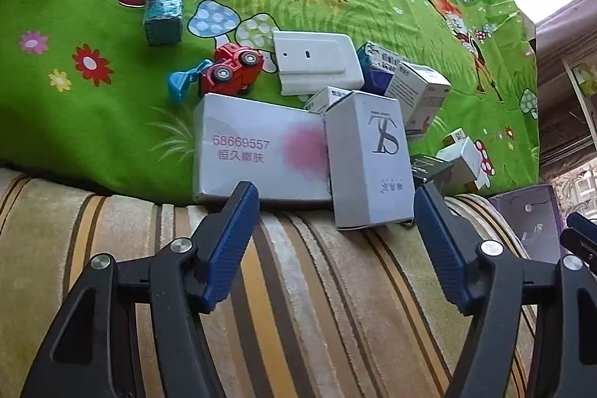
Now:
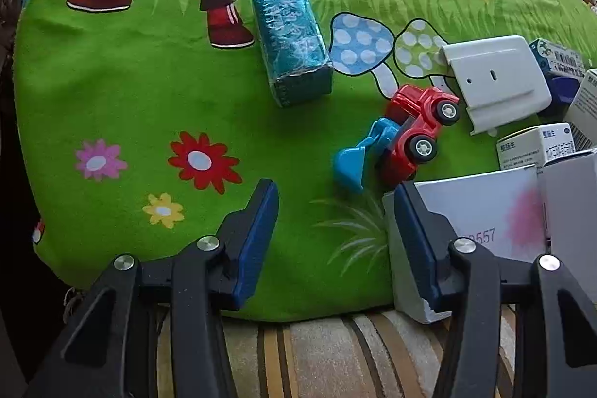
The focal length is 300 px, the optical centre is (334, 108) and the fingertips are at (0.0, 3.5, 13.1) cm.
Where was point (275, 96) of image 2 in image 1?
[145, 36]
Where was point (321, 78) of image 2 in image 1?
[174, 27]
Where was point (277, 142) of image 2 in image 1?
[139, 67]
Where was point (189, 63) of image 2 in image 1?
[102, 8]
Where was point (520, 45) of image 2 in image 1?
[341, 40]
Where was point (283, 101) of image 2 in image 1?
[149, 39]
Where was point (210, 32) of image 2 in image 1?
out of view
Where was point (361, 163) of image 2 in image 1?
[182, 81]
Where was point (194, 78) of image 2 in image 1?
[102, 18]
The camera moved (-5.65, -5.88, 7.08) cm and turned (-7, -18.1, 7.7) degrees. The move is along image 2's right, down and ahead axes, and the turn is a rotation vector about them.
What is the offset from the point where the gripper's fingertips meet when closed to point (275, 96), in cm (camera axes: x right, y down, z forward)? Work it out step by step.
Same point in image 1: (145, 36)
Lens distortion: too large to triangulate
Depth by eye ≈ 14.7 cm
Right of the camera = (x - centre x) · depth / focal length = (275 - 334) · 14.7 / 300 = -2.9 cm
Down from the camera = (y - centre y) · depth / focal length = (96 - 108) · 14.7 / 300 = -0.6 cm
Offset = (right, down, depth) - fingertips = (-2.9, -0.6, 14.7) - (0.0, 3.5, 13.1) = (-2.9, -4.1, 1.6) cm
If I closed now, would that point be between the fingertips? no
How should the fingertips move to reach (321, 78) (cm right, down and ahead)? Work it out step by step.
Same point in image 1: (174, 27)
Lens distortion: too large to triangulate
Depth by eye ≈ 14.3 cm
Right of the camera = (x - centre x) · depth / focal length = (321 - 334) · 14.3 / 300 = -0.6 cm
Down from the camera = (y - centre y) · depth / focal length = (78 - 108) · 14.3 / 300 = -1.4 cm
Offset = (right, down, depth) - fingertips = (-0.6, -1.4, 14.3) - (0.0, 3.5, 13.1) = (-0.6, -4.9, 1.2) cm
If I closed now, would that point be between the fingertips? no
